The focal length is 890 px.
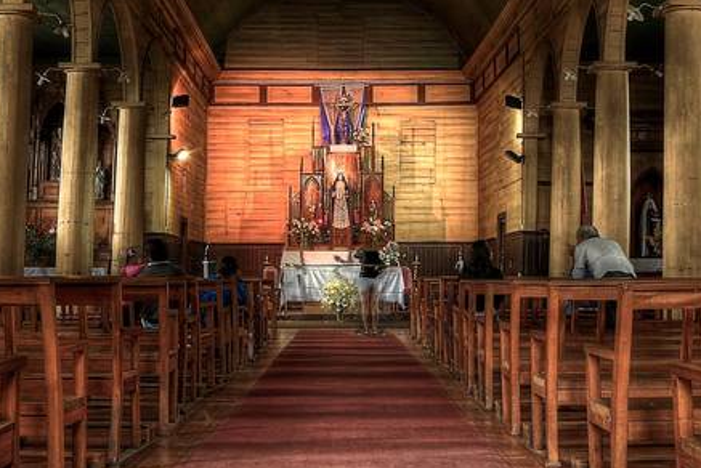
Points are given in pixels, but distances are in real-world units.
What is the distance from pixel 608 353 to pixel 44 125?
56.9 feet

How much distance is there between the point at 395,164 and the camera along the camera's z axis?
22.0 metres

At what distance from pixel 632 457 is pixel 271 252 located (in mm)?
17492

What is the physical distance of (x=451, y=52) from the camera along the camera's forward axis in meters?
22.3

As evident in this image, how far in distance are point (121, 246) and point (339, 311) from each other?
4.08 meters

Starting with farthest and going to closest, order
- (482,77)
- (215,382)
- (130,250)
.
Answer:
(482,77)
(130,250)
(215,382)

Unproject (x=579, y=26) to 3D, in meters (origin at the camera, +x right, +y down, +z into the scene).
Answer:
(3.46, -3.15, 13.52)

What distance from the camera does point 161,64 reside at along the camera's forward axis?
16.5 meters

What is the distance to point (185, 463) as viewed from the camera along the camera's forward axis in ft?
13.8

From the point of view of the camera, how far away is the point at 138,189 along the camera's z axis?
1533 centimetres

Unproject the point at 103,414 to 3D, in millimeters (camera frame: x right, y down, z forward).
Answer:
(-1537, 1116, 5558)

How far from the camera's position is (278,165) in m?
22.0

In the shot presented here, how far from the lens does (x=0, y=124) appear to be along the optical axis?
9305 millimetres

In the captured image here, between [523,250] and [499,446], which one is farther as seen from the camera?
[523,250]

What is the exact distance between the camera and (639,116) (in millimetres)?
19384

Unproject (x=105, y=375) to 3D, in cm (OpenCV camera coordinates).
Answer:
(-119, 68, 433)

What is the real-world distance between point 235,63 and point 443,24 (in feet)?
17.5

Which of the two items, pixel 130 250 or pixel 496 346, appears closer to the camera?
pixel 496 346

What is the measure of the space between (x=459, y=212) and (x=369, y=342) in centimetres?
1126

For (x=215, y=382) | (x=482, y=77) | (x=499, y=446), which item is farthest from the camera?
(x=482, y=77)

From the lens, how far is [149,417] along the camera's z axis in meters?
5.57

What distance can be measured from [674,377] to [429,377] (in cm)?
477

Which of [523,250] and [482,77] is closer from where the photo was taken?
[523,250]
